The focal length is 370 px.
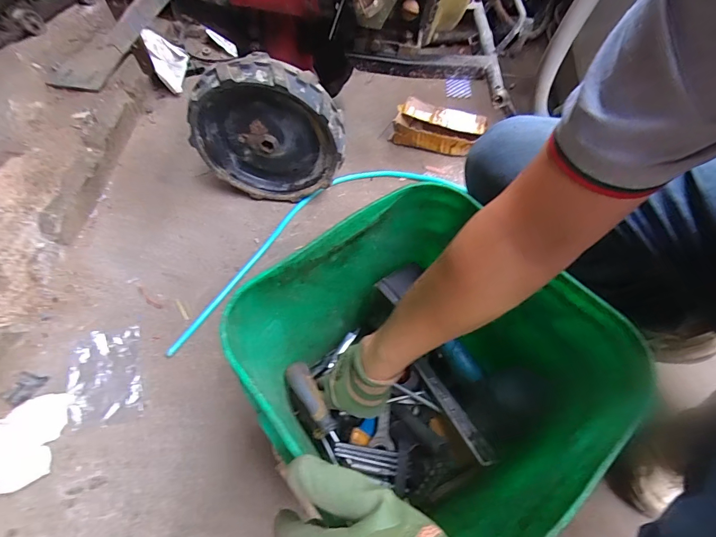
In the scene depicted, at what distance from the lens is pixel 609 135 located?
22.3cm

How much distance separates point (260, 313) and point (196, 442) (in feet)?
1.136

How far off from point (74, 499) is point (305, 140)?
706mm

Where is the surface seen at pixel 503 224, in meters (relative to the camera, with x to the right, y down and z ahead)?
(0.118, -0.035, 0.297)

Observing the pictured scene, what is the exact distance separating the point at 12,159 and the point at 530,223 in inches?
42.82

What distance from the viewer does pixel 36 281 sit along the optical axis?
2.335 feet

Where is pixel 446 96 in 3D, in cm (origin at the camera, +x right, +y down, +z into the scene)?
(25.2, -49.0, 104.7)

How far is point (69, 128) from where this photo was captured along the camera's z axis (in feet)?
2.934

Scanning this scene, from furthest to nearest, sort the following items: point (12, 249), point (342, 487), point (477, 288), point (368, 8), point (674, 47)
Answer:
point (12, 249) → point (368, 8) → point (477, 288) → point (342, 487) → point (674, 47)

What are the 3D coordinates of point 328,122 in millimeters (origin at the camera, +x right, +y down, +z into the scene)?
(-53, -258, 649)

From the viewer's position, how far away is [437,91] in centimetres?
105.6

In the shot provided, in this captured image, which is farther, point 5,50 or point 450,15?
point 5,50

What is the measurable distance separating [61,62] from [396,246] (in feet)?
4.012

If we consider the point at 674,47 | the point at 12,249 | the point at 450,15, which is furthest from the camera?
the point at 12,249

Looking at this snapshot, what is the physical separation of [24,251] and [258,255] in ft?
1.468

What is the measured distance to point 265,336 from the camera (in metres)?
0.427

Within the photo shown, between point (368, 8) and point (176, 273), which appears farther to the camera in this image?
point (176, 273)

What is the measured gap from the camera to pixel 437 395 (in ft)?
1.672

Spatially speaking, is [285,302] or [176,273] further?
[176,273]

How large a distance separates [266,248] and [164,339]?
0.257 m

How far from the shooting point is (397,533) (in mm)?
223

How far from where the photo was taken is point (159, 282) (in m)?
0.741

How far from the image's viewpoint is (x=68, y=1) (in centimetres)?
119.1
